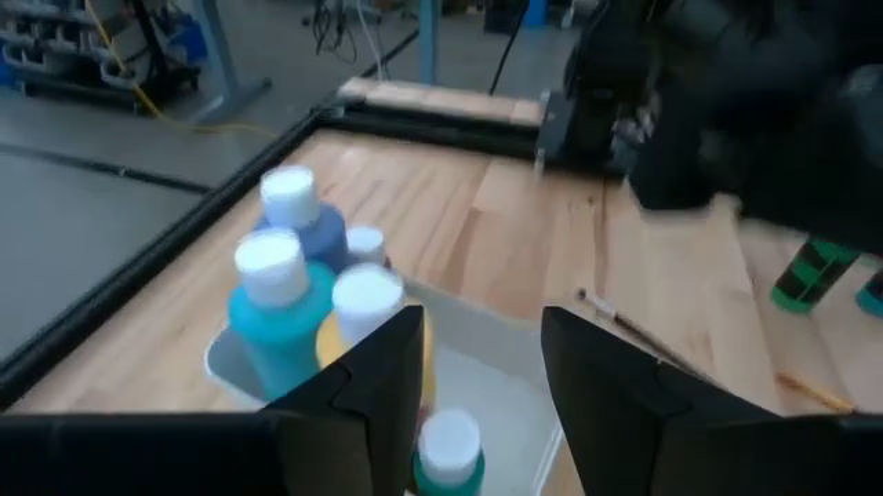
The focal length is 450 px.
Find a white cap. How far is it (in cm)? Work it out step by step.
Pixel: (271, 263)
Edge pixels: (259, 230), (284, 304)
Size in pixels = √((284 − 259)² + (304 − 230)²) = 78 px
Actual size ≈ 3.4 cm
Depth = focal length × actual size / size in pixels = 450 × 3.4 / 78 = 19.6 cm
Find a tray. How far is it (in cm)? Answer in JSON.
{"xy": [489, 356], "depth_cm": 32.8}
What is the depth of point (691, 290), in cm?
40.3
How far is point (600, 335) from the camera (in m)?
0.085
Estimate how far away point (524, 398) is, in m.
0.316
